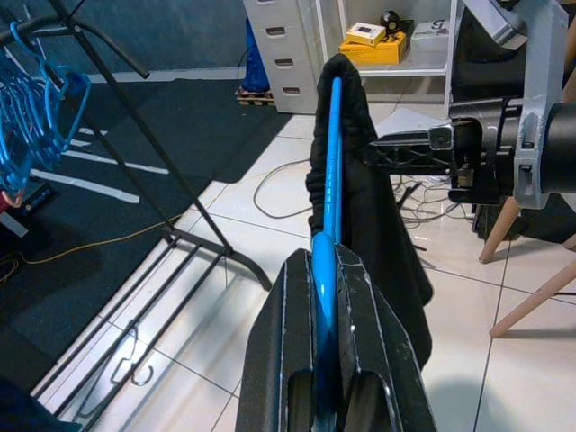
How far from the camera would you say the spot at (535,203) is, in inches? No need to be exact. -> Roughly 8 in from the viewpoint.
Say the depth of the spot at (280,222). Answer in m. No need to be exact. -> I'd estimate 1.30 m.
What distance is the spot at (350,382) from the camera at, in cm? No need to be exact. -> Its depth is about 6 cm.
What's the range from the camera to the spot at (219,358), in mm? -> Somewhere near 1003 mm.
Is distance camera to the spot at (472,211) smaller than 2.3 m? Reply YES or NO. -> YES
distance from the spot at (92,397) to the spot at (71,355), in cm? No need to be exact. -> 17 cm
